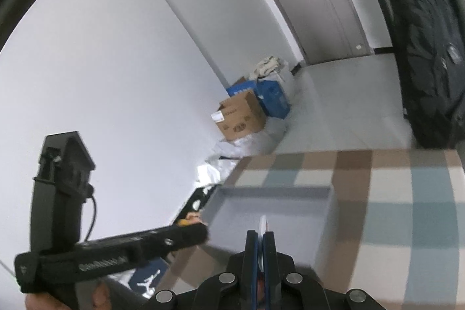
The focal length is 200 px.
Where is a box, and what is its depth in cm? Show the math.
Pixel: (239, 116)
Edge pixels: (218, 127), (260, 106)
Span in the image = √((260 - 218)² + (127 - 106)²) = 47 px
Real span ≈ 29.0 cm
Distance = focal length × real span / span in the image = 200 × 29.0 / 47 = 123.4 cm
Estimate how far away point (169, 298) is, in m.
0.061
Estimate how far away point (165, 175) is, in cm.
103.9
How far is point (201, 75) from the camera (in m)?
1.147
